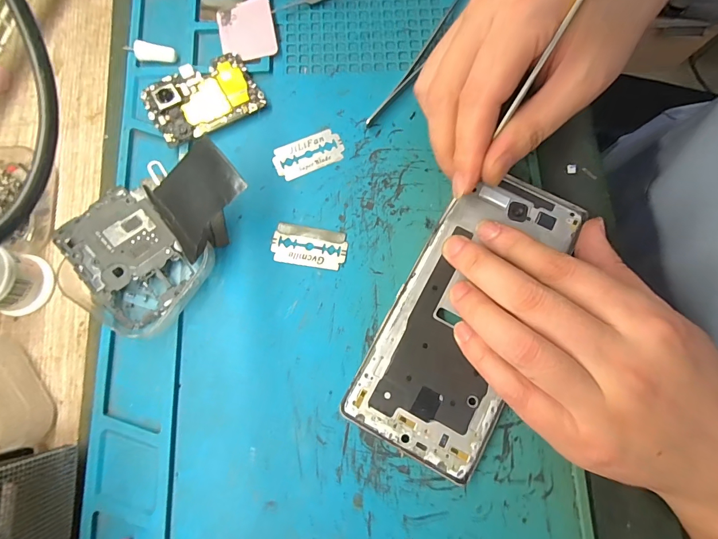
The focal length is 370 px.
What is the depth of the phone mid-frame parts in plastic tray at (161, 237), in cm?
19.1
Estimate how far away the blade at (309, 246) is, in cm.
20.8
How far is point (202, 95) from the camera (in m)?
0.218
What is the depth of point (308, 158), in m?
0.218
